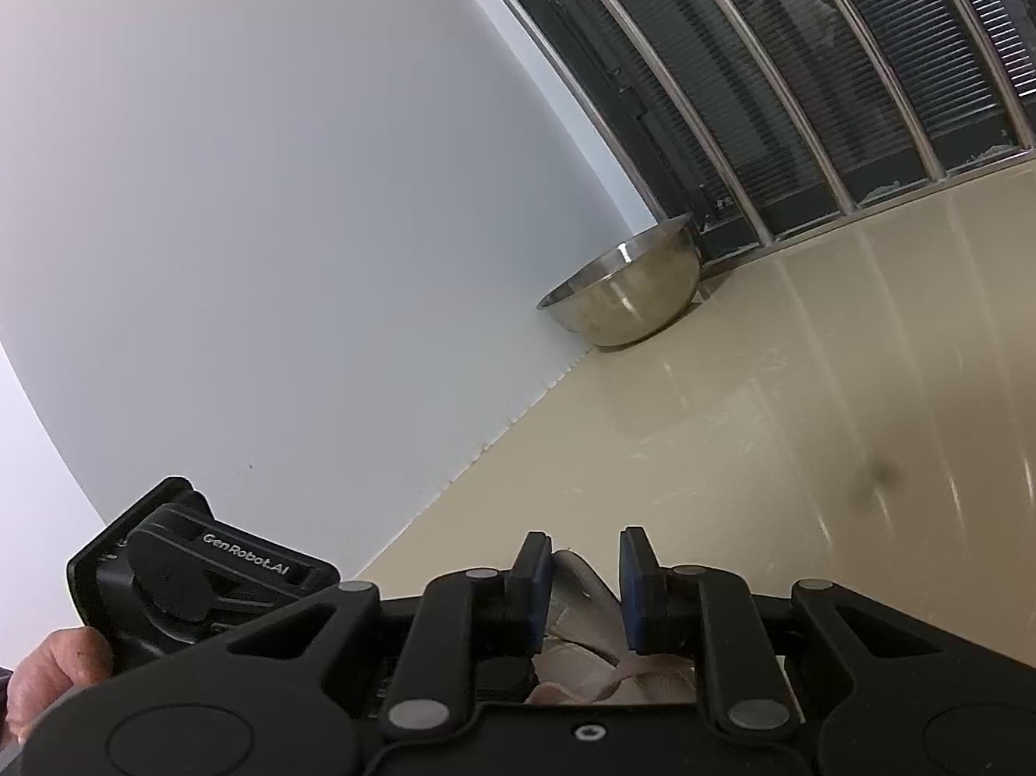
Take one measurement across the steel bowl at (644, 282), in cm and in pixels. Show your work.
Actual size ≈ 17.7 cm
Opposite edges: (569, 329), (697, 252)
Size in the image = √((697 - 569)² + (329 - 252)²) = 149 px
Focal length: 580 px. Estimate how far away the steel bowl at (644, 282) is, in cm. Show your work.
Depth = focal length · actual size / size in the image = 580 · 17.7 / 149 = 68.9 cm
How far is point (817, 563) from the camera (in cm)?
22.5
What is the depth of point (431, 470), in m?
0.618
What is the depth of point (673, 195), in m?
0.764
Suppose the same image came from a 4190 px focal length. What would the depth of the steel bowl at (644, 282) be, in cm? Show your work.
Depth = focal length · actual size / size in the image = 4190 · 17.7 / 149 = 497.7 cm
